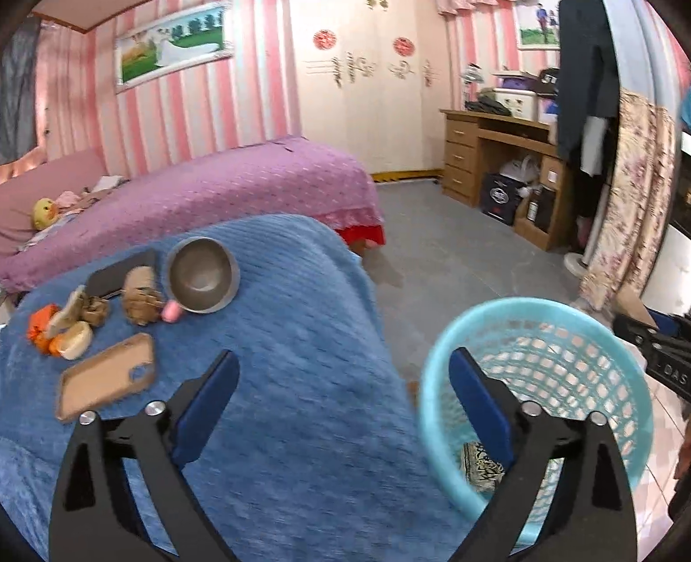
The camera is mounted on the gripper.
Query: How far does the point at (327, 56) lie from the point of view of this shot? Use millimeters.
Result: About 1703 millimeters.
Query: Guess how far the point at (467, 184) is from the lens. Use millimeters.
Result: About 1820 millimeters.
Query: For this image, is the camera closer to the blue blanket at pixel (276, 372) or not, when compared with the metal bowl at pixel (203, 275)? Answer yes or no.
Result: Yes.
